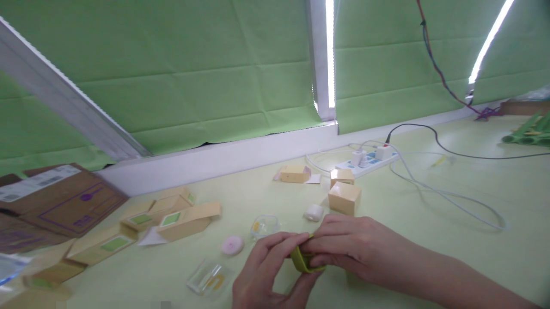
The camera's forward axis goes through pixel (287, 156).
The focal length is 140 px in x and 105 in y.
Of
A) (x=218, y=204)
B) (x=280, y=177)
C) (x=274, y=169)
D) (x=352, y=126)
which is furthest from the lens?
(x=352, y=126)

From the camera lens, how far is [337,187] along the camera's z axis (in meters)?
0.291

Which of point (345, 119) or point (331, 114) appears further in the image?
point (331, 114)

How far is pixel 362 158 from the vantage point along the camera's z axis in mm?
406

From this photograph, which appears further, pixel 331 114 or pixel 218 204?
pixel 331 114

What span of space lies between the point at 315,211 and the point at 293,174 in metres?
0.158

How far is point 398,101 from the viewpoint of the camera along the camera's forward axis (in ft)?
2.003

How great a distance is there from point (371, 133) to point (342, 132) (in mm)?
171

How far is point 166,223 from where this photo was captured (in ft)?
0.959

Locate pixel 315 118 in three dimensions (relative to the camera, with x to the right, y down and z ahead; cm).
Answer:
(12.2, -22.0, 60.5)

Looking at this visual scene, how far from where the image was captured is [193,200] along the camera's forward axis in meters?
0.408

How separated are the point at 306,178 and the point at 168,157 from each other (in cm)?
48.7

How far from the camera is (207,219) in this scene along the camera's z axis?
318 mm

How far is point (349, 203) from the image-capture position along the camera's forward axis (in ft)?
0.844

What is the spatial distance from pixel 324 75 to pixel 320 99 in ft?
0.336

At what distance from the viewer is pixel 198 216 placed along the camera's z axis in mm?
306

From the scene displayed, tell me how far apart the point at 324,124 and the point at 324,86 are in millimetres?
190

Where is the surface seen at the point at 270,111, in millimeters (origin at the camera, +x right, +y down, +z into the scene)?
(-69, -249, 580)

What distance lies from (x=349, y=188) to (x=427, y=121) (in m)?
0.756

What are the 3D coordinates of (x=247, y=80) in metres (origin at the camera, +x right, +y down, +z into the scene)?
(-0.139, -0.358, 0.495)

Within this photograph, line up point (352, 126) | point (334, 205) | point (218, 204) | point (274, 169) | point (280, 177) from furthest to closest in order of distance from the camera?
1. point (352, 126)
2. point (274, 169)
3. point (280, 177)
4. point (218, 204)
5. point (334, 205)

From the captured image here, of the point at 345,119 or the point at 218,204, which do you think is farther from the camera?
the point at 345,119

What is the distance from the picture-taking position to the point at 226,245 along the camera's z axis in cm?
23.5
